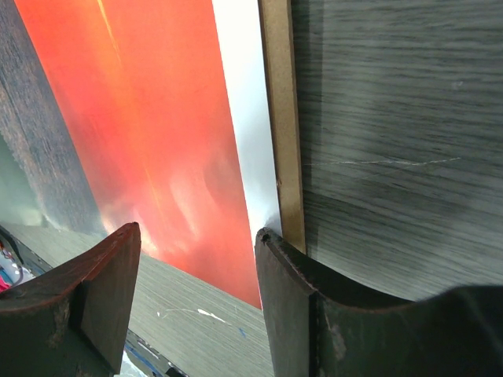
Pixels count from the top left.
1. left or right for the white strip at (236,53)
Right
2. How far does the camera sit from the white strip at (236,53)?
108 millimetres
